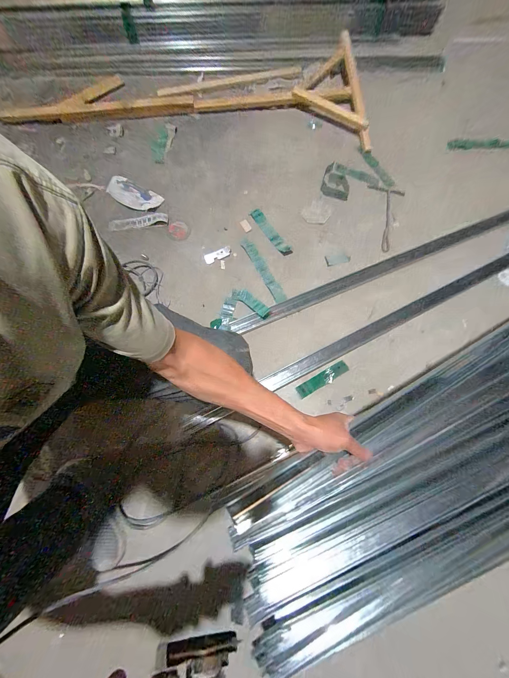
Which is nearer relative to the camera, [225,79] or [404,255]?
[404,255]

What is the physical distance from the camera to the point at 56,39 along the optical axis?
1007mm

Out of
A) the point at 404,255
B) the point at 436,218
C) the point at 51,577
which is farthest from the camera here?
the point at 436,218

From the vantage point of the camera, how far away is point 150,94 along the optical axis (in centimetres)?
104.9

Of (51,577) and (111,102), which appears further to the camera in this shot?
(111,102)

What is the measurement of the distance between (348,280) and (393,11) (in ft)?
4.726

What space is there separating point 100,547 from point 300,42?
2057 millimetres

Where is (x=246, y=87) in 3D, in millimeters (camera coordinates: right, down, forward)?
(-36, -1115, 1079)

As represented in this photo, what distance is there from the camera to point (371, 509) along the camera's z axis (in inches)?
25.28

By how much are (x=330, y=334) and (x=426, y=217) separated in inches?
35.11

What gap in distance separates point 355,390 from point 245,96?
131.1 centimetres

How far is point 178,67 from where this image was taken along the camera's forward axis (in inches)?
43.98

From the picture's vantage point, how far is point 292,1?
1.133 meters

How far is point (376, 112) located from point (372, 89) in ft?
0.293

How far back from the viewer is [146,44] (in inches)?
43.52

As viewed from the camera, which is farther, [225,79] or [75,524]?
[225,79]

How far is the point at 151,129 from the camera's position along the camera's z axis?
1015mm

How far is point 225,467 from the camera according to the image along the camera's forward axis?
70.2 centimetres

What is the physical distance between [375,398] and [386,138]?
52.25 inches

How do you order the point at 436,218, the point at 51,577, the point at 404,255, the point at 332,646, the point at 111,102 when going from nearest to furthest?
the point at 51,577 < the point at 332,646 < the point at 404,255 < the point at 111,102 < the point at 436,218

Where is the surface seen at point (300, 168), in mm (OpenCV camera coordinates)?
(192, -717, 1024)

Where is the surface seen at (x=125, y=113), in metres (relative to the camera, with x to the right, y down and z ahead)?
(-0.538, -0.939, 1.013)

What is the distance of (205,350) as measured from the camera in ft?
1.253
